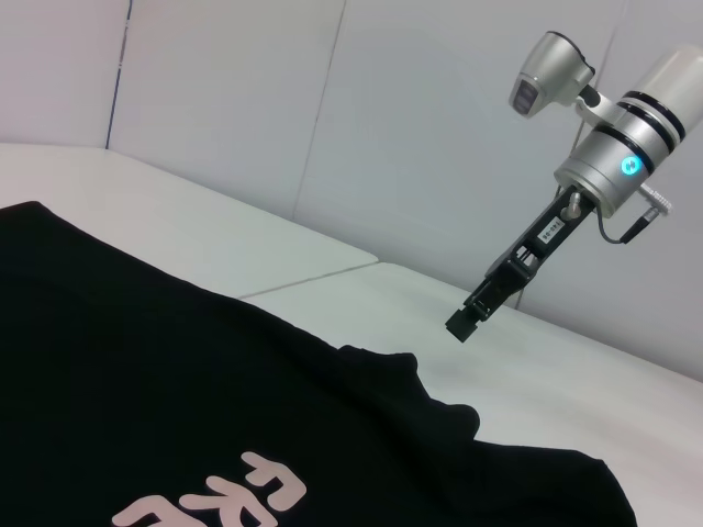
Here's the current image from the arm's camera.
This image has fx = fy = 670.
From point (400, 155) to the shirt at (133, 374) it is 62.3 cm.
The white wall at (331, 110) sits 103.3 cm from the camera.
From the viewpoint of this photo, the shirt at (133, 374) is 47.3 cm away.
